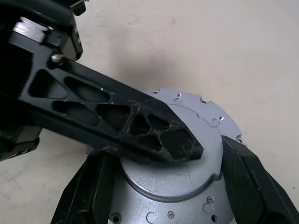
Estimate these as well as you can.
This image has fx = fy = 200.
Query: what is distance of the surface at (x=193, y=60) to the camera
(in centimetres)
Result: 17.8 centimetres
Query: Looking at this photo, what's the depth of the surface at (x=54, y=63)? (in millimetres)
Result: 67 millimetres
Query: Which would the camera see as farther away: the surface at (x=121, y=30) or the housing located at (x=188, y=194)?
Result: the surface at (x=121, y=30)
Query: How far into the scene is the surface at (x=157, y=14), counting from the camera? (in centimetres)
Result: 21.9 centimetres
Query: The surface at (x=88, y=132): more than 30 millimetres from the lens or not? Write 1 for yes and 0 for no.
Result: 1
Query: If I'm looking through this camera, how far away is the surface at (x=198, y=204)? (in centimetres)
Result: 8.3 centimetres
